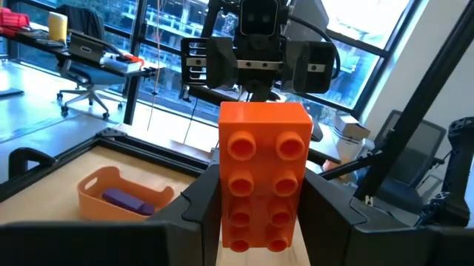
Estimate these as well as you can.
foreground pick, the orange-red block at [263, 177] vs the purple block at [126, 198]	orange-red block
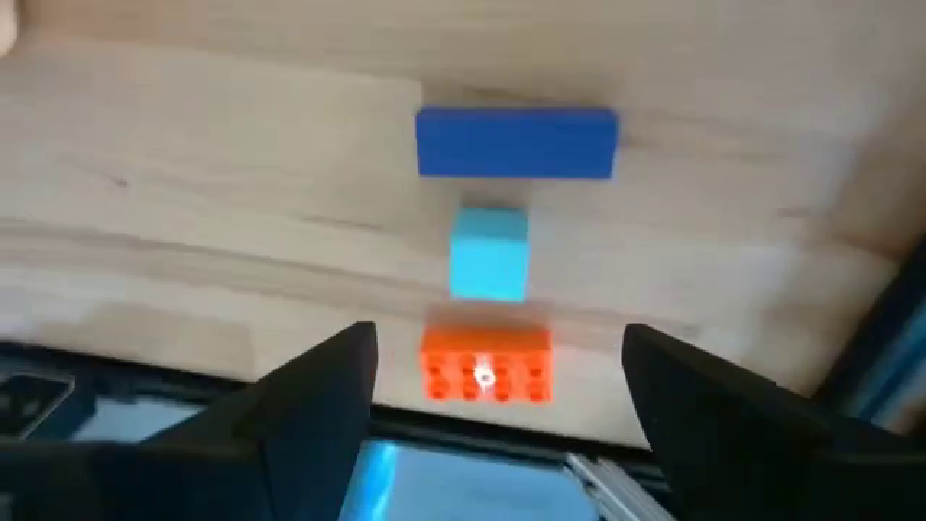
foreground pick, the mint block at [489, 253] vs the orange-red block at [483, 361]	mint block
